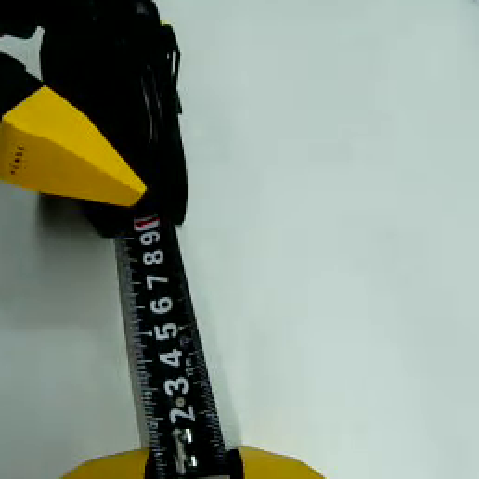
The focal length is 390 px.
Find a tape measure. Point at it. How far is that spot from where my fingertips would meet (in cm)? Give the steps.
Where the fingertips would meet: pixel (205, 432), depth ≈ 12.5 cm
Tape measure: pixel (186, 450), depth ≈ 10.5 cm
Forward = object depth − fingertip depth = 10.5 − 12.5 = -2.0 cm
Right of the fingertips ≈ -0.6 cm
Down from the fingertips ≈ -0.4 cm
Distance = √(forward² + right² + down²) = √((-2.0)² + (-0.6)² + (-0.4)²) = 2.1 cm
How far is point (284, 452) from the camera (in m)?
0.125
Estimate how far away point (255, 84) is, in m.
0.210
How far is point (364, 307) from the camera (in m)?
0.148
